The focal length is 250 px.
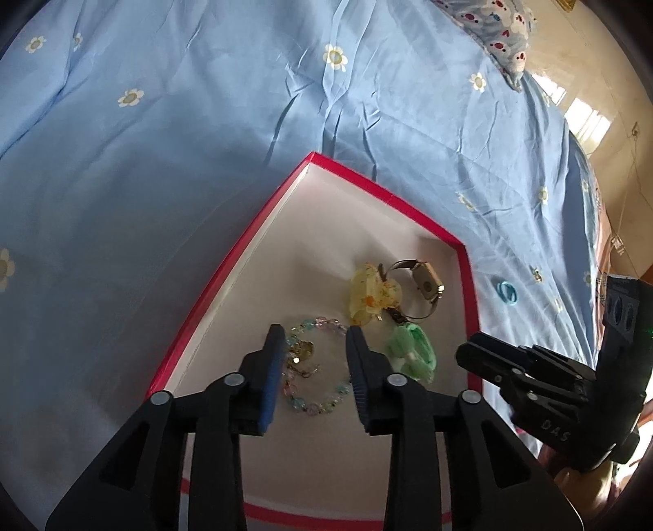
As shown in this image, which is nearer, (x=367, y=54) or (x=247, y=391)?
(x=247, y=391)

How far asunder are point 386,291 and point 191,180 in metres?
0.20

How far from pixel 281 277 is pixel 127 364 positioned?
119 millimetres

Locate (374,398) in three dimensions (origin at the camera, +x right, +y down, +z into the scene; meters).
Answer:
(0.020, 0.042, 0.073)

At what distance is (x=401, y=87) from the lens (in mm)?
336

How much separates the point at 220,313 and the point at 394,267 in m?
0.15

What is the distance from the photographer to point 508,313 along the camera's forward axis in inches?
10.21

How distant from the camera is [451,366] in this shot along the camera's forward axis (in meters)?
0.18

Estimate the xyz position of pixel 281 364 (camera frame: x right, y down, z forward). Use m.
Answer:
(-0.013, 0.038, 0.094)

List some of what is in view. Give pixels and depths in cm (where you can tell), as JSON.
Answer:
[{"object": "green hair tie", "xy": [412, 351]}, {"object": "shallow red box", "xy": [229, 281], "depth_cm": 15.1}, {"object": "blue hair tie", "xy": [506, 292]}, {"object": "pastel beaded bracelet", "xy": [323, 406]}, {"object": "gold-faced watch", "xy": [424, 281], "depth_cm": 21.5}, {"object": "patterned pillow", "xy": [502, 29]}]

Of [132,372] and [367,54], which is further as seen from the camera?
[367,54]

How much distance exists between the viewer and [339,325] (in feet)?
0.56

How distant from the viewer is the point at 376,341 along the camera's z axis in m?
0.18

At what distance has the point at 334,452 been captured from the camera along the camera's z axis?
11.9 centimetres

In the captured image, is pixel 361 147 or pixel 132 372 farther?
pixel 361 147

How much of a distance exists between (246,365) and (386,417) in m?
0.05

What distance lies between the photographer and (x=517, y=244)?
384mm

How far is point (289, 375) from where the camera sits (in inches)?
5.46
